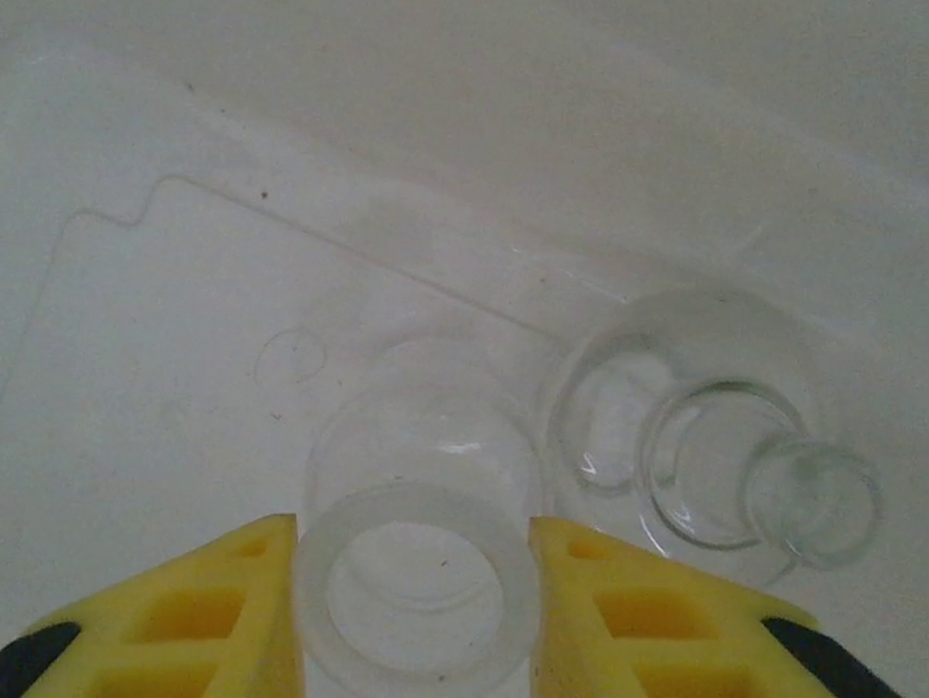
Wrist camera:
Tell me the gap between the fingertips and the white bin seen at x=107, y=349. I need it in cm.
The white bin seen at x=107, y=349 is 13.4 centimeters away.
